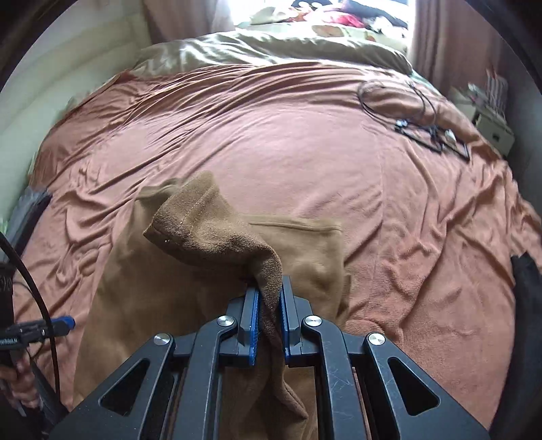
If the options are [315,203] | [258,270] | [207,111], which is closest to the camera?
[258,270]

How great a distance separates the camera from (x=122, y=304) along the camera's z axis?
0.176 meters

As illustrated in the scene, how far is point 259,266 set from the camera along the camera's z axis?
115 millimetres

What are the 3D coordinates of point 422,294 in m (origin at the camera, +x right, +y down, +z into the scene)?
(0.157, 0.068, 0.173)

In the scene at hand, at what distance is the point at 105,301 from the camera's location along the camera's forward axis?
17.6 centimetres

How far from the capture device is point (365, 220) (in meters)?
0.224

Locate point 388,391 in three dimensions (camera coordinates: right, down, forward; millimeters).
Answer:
(35, 48, 42)

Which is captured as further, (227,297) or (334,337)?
(227,297)

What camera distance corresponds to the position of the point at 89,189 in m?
0.321

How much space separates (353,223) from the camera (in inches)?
8.70

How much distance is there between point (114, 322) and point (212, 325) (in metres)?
0.180

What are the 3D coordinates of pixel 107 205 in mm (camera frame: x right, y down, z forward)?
(-268, -39, 280)

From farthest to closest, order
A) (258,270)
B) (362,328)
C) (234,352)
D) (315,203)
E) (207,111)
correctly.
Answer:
1. (207,111)
2. (315,203)
3. (362,328)
4. (258,270)
5. (234,352)

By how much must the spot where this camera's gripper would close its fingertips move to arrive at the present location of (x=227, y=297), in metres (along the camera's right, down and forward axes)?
(-0.030, 0.010, 0.012)

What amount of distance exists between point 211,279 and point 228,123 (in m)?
0.323

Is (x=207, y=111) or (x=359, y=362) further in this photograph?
(x=207, y=111)

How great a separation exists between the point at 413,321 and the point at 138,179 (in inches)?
16.66

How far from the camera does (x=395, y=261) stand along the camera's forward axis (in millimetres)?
190

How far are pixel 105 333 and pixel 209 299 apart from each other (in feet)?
0.482

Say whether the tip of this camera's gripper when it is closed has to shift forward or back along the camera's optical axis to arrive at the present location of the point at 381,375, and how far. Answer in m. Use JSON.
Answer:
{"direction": "back", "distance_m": 0.080}

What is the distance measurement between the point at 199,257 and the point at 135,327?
136mm

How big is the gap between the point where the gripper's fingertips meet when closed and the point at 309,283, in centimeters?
4.2

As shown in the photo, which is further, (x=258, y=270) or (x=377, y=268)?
(x=377, y=268)

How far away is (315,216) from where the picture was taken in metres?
0.229

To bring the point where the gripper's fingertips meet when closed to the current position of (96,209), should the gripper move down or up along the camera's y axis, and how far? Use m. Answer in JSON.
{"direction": "up", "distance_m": 0.070}

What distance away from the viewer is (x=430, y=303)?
167mm

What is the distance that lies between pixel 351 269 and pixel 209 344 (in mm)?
159
